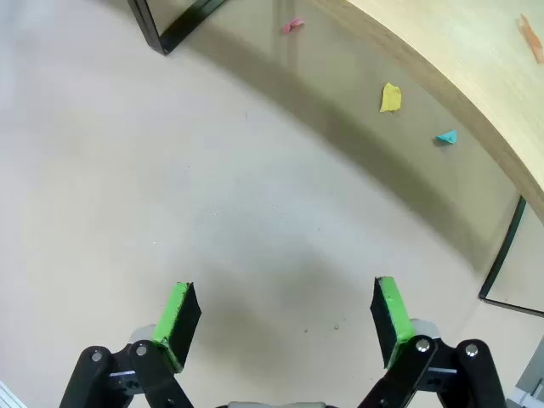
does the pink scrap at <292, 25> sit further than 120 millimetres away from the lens yes
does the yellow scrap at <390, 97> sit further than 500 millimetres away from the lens no
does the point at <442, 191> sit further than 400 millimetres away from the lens no
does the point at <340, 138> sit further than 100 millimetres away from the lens yes
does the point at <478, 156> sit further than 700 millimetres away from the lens no
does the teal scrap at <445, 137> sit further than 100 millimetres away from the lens yes
